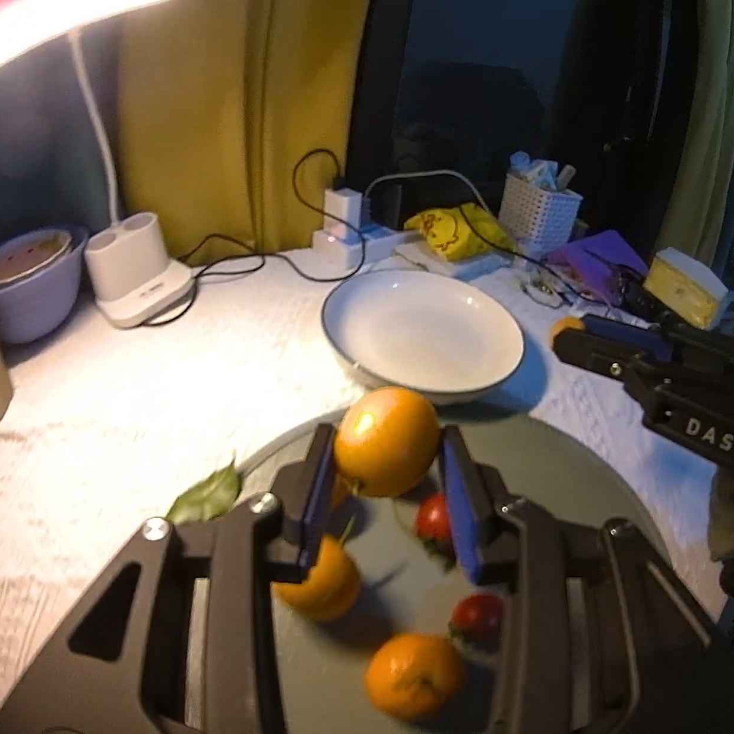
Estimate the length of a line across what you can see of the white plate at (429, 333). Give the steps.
True size ≈ 17.3 cm
Edges: (322, 308), (520, 361)
Size in pixels = √((520 − 322)² + (361 − 308)²) = 205 px
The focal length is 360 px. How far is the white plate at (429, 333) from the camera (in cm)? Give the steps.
Depth = focal length × true size / size in pixels = 360 × 17.3 / 205 = 30.4 cm
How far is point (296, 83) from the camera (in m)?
0.306
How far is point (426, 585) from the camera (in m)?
0.162
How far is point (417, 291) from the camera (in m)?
0.374
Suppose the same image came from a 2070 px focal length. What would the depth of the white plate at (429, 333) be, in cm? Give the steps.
Depth = focal length × true size / size in pixels = 2070 × 17.3 / 205 = 174.7 cm
